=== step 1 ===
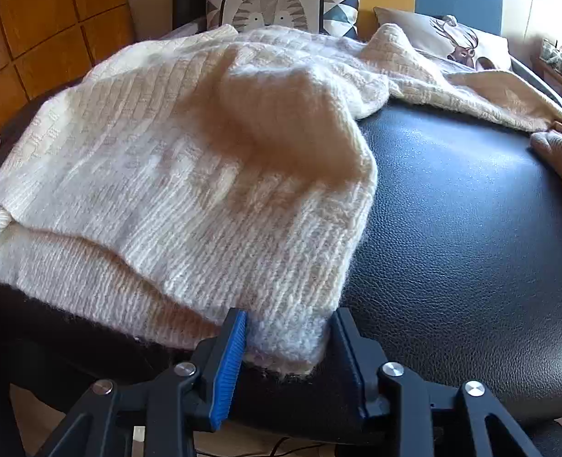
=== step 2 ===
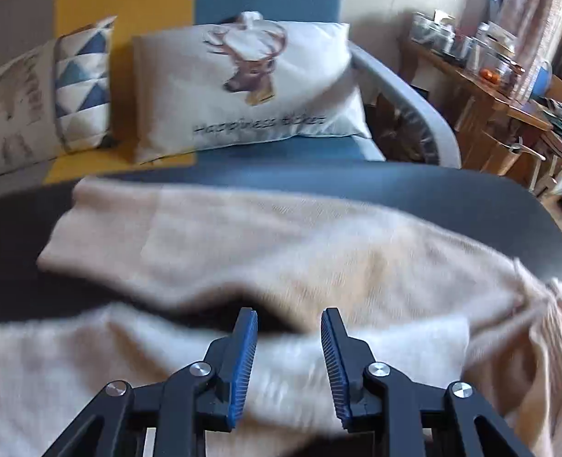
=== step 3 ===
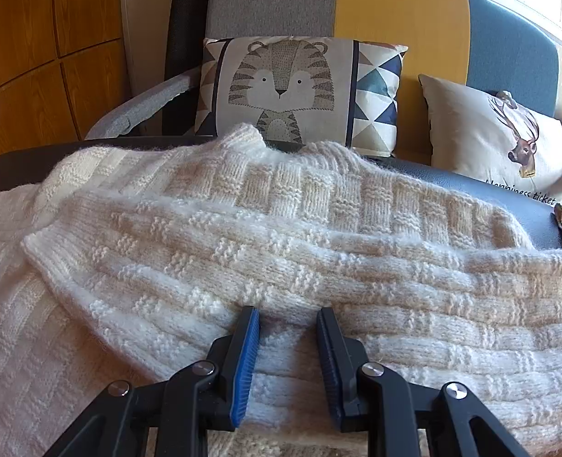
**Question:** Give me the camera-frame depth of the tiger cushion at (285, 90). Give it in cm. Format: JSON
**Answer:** {"value_cm": 58.4}

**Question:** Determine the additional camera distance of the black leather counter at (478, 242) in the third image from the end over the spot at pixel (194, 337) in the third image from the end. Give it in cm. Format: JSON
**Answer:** {"value_cm": 2.5}

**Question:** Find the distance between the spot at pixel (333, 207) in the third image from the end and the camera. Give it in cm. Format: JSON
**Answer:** {"value_cm": 14.1}

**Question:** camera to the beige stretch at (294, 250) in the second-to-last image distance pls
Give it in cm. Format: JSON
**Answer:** {"value_cm": 17.9}

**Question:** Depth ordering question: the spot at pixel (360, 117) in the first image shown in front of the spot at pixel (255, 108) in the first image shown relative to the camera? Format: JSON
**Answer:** {"value": false}

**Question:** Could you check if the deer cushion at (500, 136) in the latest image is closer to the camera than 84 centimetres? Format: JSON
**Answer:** {"value": true}

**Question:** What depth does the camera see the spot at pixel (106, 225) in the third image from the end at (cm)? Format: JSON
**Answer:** {"value_cm": 14.6}

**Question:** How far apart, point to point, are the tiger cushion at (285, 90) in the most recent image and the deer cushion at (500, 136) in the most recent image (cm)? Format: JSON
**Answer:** {"value_cm": 52.0}

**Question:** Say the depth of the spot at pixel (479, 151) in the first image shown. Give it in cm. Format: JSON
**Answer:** {"value_cm": 19.7}

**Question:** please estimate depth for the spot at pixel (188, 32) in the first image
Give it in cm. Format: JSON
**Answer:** {"value_cm": 75.2}

